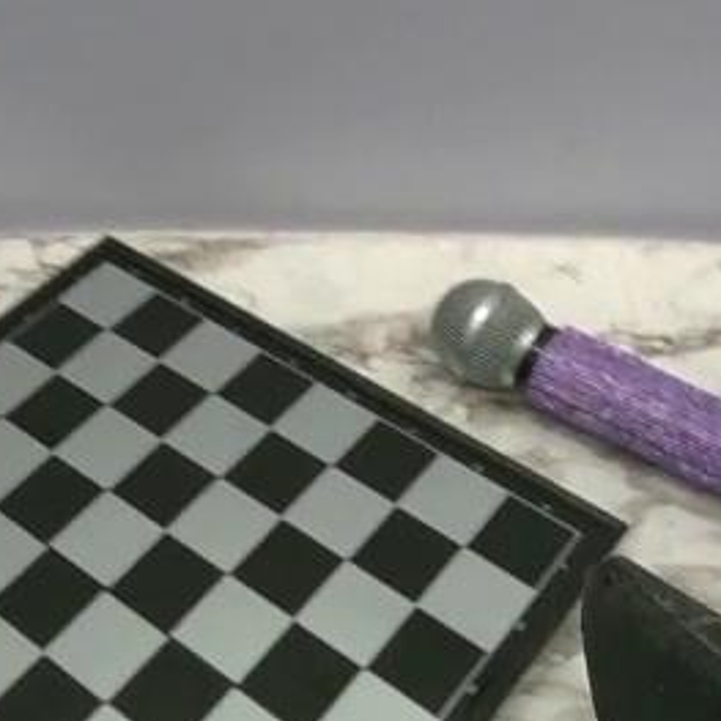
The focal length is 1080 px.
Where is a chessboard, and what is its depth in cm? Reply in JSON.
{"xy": [204, 459], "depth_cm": 49.1}
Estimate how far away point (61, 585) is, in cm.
45.1
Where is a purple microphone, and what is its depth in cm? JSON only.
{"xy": [694, 434], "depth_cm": 47.3}
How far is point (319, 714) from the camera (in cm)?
41.3
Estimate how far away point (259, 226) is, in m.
0.618
